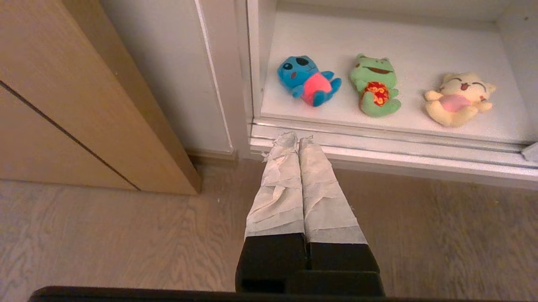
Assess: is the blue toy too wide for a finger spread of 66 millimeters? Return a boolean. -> true
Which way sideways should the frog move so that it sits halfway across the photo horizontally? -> left
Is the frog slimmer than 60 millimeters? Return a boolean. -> false
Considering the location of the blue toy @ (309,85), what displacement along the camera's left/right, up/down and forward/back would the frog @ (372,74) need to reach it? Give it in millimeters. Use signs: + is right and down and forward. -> -180, +34, -14
